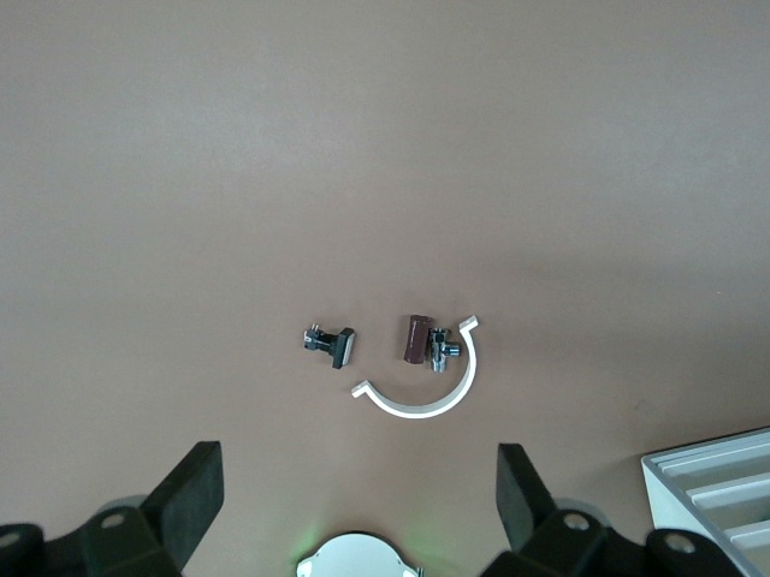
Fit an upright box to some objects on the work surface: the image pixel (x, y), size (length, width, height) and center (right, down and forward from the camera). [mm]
black metal connector: [339, 345], [67, 50, 28], [-76, 77, 635] mm
white curved plastic strip: [410, 411], [194, 96, 25], [62, 125, 642] mm

